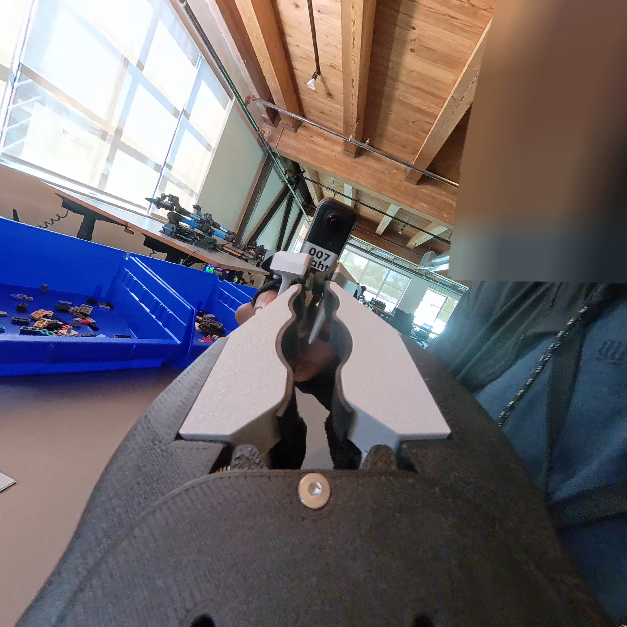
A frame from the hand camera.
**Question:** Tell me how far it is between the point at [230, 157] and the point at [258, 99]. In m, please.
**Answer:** 1.02 metres

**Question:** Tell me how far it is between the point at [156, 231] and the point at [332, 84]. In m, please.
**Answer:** 3.38 metres

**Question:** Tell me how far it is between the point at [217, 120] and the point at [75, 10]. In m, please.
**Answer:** 1.97 metres

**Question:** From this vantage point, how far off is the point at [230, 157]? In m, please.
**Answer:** 4.53 metres

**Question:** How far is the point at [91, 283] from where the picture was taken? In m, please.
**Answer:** 0.51 metres

